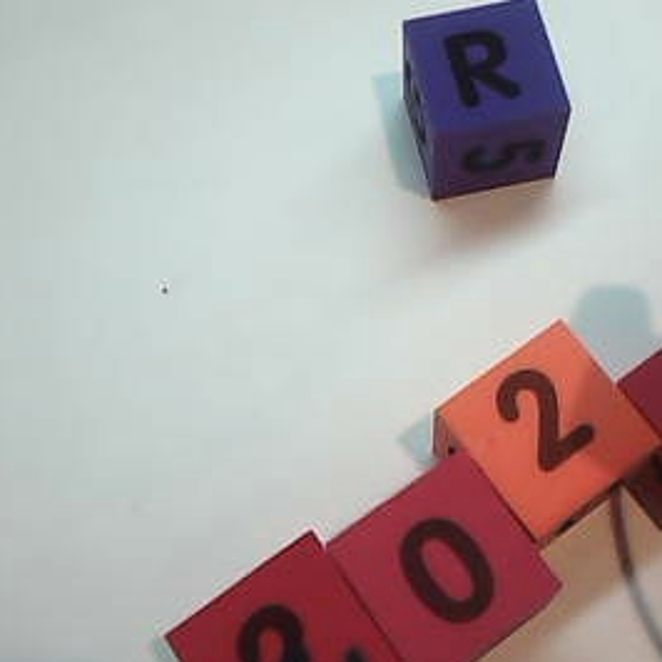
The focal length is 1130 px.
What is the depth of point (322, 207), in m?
0.43
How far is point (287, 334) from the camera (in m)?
0.41
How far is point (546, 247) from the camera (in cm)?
42.9
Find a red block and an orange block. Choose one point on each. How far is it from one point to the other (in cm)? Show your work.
Red block: pixel (297, 598), depth ≈ 32.8 cm
Orange block: pixel (546, 424), depth ≈ 34.9 cm
Difference across the image ≈ 8.8 cm
Depth difference = 34.9 - 32.8 = 2.1 cm
Total distance = sqrt(difference across the image^2 + depth difference^2) = sqrt(8.8^2 + 2.1^2) = 9.0 cm
